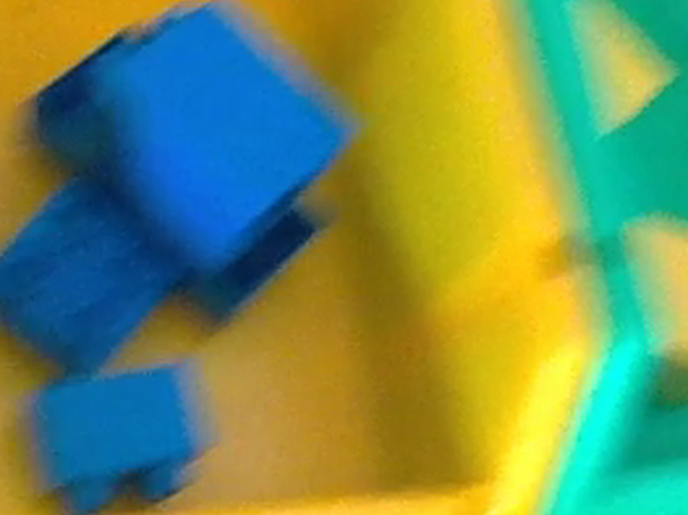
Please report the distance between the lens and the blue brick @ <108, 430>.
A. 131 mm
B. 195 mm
B.
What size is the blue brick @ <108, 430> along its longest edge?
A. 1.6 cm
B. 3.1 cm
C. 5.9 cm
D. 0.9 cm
B.
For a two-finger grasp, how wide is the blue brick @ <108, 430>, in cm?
2.0 cm
